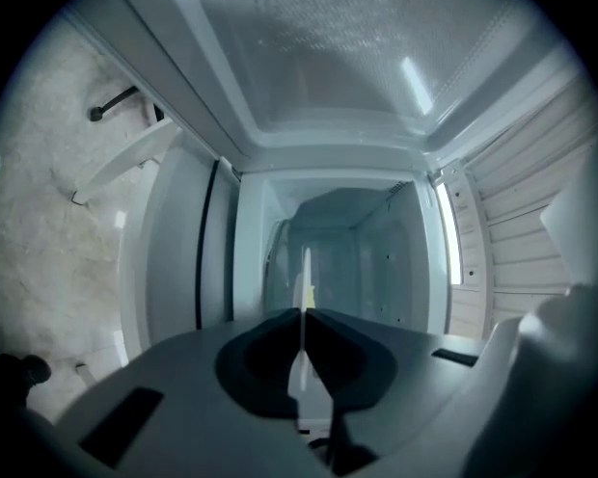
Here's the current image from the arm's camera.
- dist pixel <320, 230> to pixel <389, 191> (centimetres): 21
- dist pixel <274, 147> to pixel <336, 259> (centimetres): 29
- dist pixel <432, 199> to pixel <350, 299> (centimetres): 28
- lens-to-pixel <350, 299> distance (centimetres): 33
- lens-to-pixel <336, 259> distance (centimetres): 35
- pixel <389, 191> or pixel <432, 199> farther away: pixel <389, 191>
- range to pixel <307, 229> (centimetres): 36
